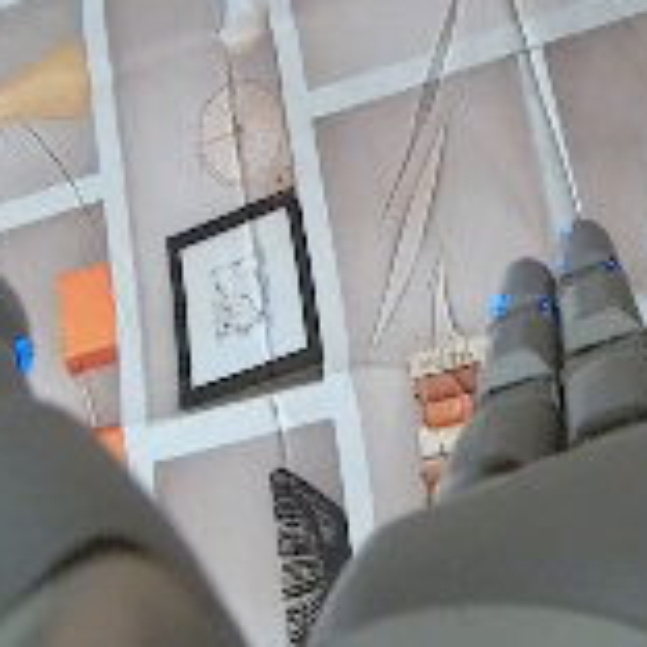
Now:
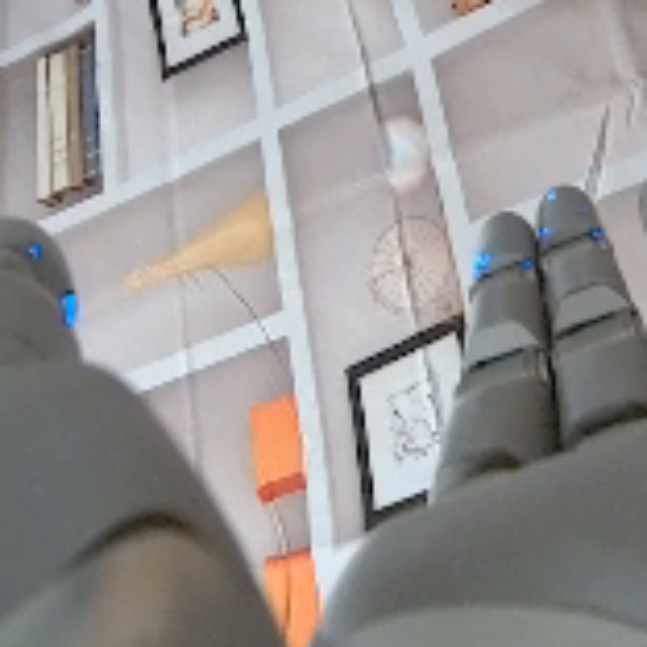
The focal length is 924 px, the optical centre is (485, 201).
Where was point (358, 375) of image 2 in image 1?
[180, 246]
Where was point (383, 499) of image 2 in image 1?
[202, 376]
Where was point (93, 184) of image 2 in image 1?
out of view
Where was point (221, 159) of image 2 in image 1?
out of view
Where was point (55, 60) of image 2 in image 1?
out of view
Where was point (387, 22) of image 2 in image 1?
out of view
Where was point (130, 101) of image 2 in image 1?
out of view
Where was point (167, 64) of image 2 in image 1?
out of view
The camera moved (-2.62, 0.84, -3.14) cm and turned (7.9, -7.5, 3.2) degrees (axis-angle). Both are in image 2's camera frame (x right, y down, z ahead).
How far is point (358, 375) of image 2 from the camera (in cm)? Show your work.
Match in image 1: (180, 246)
Lens distortion: small, but non-square pixels can throw off triangulation
Depth ≈ 64.5 cm
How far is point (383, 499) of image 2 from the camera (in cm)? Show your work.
Match in image 1: (202, 376)
Lens distortion: small, but non-square pixels can throw off triangulation
Depth ≈ 60.9 cm
